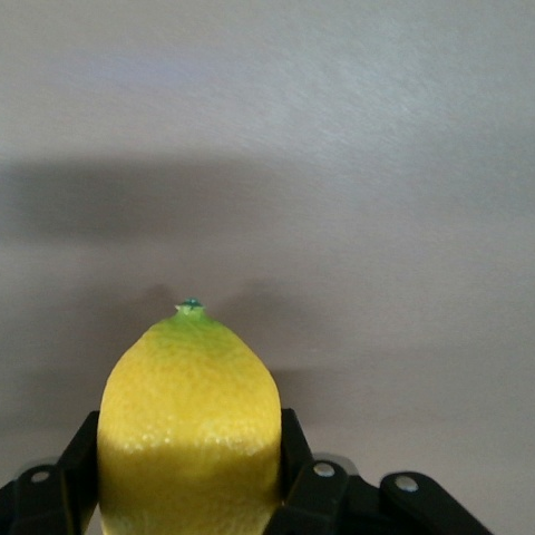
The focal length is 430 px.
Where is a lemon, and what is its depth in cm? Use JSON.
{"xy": [190, 424], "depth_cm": 10.9}
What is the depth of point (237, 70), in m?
0.143
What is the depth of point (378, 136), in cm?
14.8
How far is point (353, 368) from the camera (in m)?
0.170
